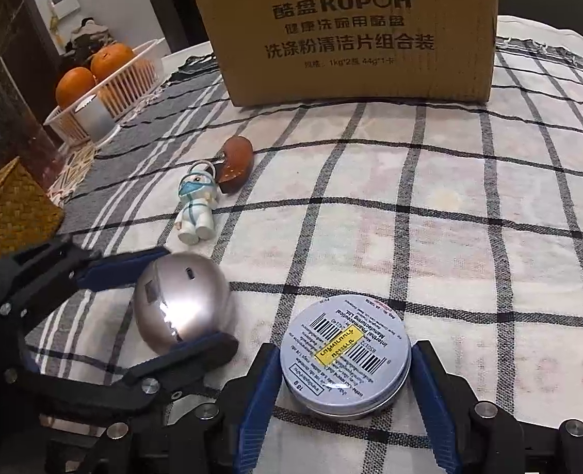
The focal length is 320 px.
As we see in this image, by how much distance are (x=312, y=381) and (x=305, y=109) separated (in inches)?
8.94

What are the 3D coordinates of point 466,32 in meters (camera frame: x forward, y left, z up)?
(0.165, -0.113, 0.149)

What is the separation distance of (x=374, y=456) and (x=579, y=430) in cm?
7.8

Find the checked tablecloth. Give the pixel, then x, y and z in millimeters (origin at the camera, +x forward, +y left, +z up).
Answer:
(520, 233), at (136, -119, 5)

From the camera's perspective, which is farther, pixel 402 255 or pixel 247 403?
pixel 402 255

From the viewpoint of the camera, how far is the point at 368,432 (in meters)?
0.105

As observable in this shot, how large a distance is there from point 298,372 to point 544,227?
5.83 inches

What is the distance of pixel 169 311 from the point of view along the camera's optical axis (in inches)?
5.25

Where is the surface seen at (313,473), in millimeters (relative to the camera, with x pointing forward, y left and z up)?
(100, -5, -93)

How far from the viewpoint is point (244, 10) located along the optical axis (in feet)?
0.667

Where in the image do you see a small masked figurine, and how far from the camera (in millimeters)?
(195, 212), 191 millimeters

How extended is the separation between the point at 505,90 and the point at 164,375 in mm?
327

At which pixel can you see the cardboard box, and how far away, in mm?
(355, 21), 190 mm

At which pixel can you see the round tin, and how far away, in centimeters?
(346,360), 10.4 centimeters

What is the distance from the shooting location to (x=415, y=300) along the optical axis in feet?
0.438

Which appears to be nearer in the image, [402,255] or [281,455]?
[281,455]

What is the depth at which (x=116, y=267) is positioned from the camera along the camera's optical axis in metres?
0.153

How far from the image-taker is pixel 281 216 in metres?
0.189

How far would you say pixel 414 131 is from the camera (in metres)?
0.208

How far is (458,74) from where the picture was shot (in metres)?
0.194

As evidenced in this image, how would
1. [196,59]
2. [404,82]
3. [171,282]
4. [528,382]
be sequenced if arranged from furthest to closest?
1. [196,59]
2. [404,82]
3. [171,282]
4. [528,382]
